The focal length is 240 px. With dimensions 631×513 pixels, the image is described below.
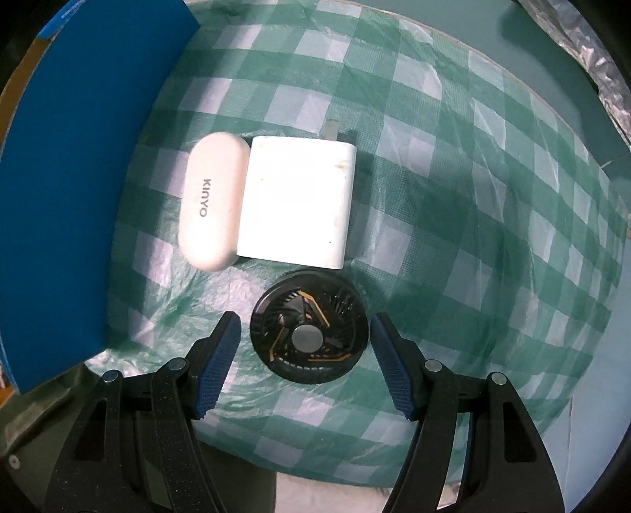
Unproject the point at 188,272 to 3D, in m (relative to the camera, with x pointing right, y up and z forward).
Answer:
(-0.074, -0.010, 0.140)

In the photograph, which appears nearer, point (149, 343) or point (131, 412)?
point (131, 412)

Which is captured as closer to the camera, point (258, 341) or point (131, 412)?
point (131, 412)

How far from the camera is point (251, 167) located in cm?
10.5

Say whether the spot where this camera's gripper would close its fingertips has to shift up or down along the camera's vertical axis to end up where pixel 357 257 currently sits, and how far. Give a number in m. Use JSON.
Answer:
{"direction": "up", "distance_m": 0.035}

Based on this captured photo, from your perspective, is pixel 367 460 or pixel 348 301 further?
pixel 367 460

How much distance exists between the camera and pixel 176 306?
0.142 metres

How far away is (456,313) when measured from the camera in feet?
0.423

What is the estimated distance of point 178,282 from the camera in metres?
0.141

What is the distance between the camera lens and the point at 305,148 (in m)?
0.101

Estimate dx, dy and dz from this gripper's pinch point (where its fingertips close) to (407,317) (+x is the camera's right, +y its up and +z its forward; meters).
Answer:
(0.059, 0.000, 0.002)

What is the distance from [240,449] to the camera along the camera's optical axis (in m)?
0.149

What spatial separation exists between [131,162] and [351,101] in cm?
16.0

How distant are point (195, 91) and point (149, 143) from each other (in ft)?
0.163

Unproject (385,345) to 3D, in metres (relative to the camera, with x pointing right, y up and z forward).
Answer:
(0.034, -0.038, 0.095)

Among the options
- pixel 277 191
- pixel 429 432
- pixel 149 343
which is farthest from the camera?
pixel 149 343

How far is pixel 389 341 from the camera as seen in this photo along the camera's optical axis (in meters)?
0.091

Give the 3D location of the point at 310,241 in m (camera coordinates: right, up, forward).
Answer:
(0.002, 0.006, 0.104)

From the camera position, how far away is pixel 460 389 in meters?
0.062

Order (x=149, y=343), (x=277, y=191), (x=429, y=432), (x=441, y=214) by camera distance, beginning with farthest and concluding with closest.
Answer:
(x=149, y=343) > (x=441, y=214) > (x=277, y=191) > (x=429, y=432)

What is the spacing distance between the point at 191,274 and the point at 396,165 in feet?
0.456

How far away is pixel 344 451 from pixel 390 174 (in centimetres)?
20.0

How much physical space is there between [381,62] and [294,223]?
0.423 ft

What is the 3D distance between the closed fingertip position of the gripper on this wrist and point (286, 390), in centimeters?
5.4

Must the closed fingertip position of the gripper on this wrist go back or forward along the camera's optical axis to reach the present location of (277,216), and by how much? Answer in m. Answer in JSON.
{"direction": "back", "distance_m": 0.024}

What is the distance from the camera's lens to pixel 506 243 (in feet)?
0.401

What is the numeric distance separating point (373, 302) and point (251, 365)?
8.6 centimetres
